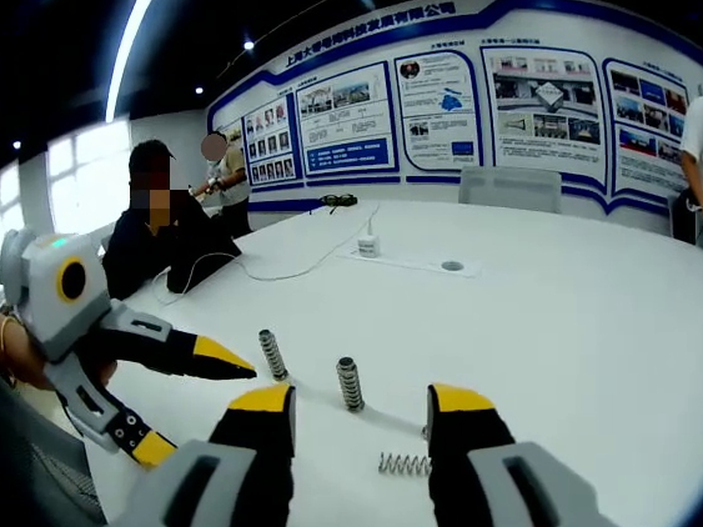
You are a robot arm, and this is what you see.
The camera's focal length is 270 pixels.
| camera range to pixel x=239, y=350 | 0.30 m |
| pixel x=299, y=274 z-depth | 0.49 m |
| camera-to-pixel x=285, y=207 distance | 3.39 m |
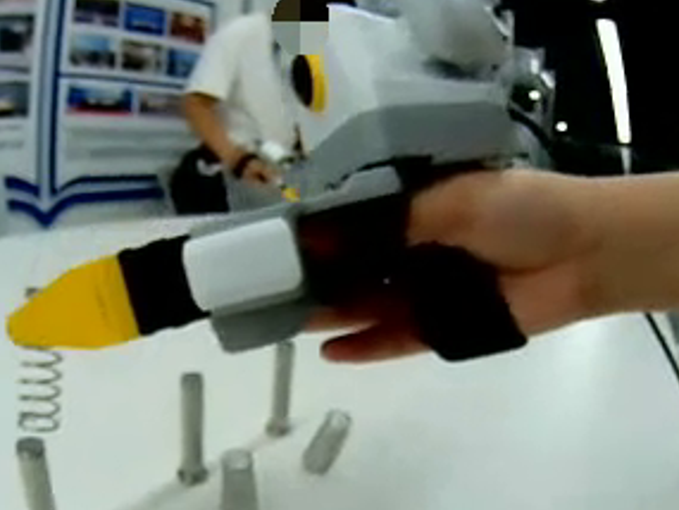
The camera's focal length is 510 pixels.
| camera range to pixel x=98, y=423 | 0.27 m |
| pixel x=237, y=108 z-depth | 1.54 m |
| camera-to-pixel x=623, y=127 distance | 4.42 m |
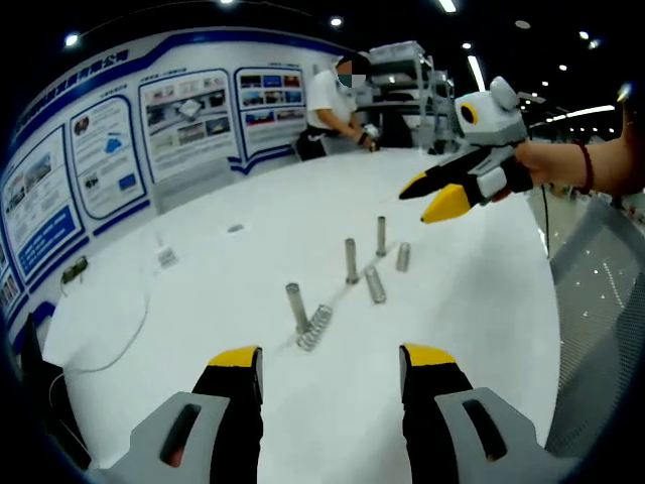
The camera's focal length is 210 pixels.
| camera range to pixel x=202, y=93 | 1.41 m |
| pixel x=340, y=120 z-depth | 1.33 m |
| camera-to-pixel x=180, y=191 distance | 0.82 m |
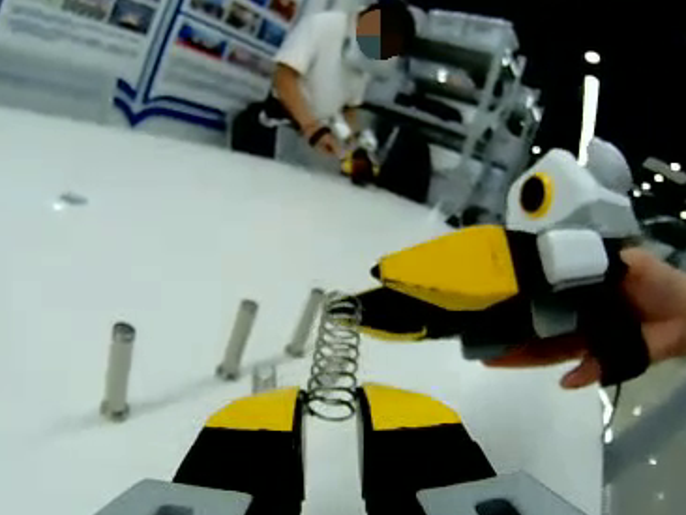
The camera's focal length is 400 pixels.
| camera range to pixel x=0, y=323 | 0.18 m |
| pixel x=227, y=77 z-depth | 2.36 m |
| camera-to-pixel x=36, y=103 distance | 0.73 m |
